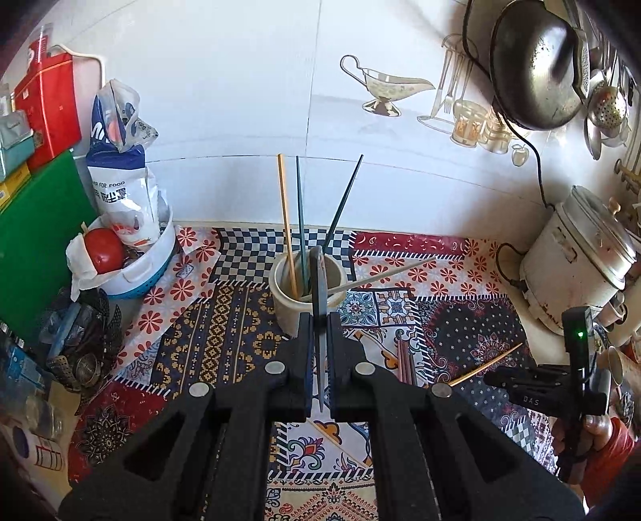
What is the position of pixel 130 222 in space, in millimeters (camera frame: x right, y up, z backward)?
(-249, 46, -249)

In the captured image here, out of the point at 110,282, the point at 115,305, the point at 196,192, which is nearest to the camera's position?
the point at 110,282

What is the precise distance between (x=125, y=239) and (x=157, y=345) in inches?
6.21

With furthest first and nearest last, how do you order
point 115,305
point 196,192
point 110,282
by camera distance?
point 196,192
point 115,305
point 110,282

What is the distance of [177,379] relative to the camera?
255 mm

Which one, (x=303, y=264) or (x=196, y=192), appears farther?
(x=196, y=192)

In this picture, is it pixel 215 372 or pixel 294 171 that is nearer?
pixel 215 372

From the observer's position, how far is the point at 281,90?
0.264 metres

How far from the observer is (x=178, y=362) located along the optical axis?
10.74 inches

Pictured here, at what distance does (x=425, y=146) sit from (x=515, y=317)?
1.239 feet

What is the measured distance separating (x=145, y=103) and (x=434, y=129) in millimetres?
436

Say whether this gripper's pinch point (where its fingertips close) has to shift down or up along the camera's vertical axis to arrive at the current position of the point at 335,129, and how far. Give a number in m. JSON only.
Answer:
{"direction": "up", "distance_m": 0.212}

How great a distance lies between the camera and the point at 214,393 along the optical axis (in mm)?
64

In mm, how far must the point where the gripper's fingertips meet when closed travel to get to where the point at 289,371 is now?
56

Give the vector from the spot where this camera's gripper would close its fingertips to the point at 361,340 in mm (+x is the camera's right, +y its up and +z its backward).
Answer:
(58, -82, -200)

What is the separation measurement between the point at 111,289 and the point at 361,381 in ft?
1.177

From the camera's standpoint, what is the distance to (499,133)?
0.288 metres

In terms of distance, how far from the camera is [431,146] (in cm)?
32.1

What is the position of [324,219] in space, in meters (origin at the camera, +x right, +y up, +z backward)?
(0.007, 0.066, -0.419)

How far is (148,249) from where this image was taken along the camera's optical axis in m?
0.285

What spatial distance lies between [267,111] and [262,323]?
29.5cm

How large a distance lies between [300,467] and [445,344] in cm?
27.4

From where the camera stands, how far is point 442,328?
354mm

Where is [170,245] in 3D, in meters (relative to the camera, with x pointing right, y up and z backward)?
(-0.231, 0.019, -0.328)

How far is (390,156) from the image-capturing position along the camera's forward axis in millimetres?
337

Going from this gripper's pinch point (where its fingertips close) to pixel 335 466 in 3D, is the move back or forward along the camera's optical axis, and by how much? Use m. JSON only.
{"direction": "forward", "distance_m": 0.078}

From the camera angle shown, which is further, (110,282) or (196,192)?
(196,192)
